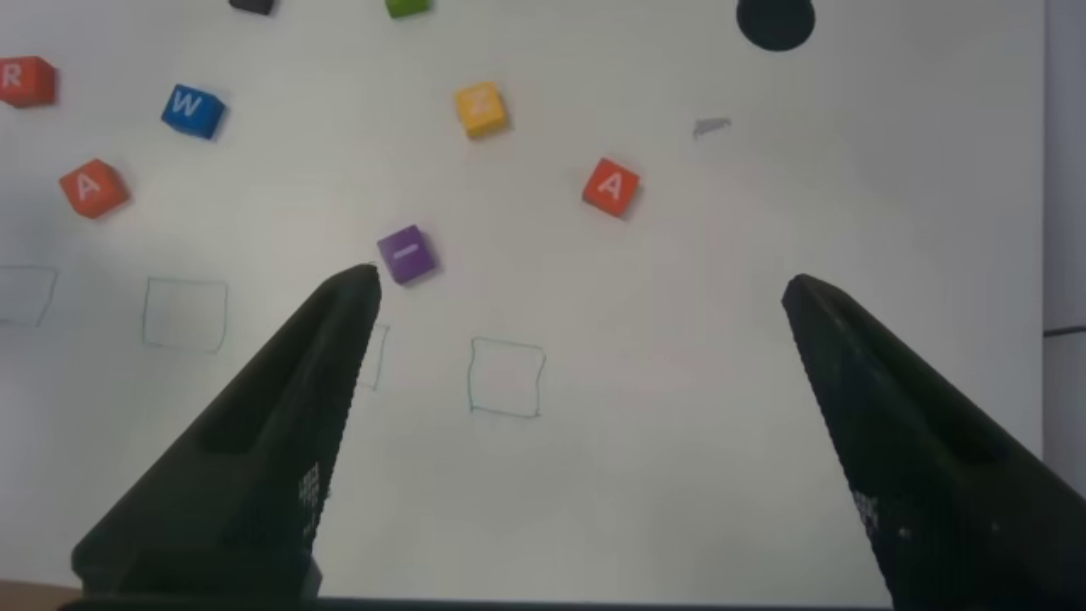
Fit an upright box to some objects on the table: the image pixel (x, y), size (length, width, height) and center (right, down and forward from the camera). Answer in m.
red letter cube: [92, 189], [0.034, 0.033, 0.016], [-0.315, -0.081, 0.385] m
yellow letter cube: [481, 109], [0.033, 0.030, 0.018], [-0.044, -0.137, 0.396] m
blue letter cube: [190, 111], [0.034, 0.031, 0.017], [-0.251, -0.137, 0.394] m

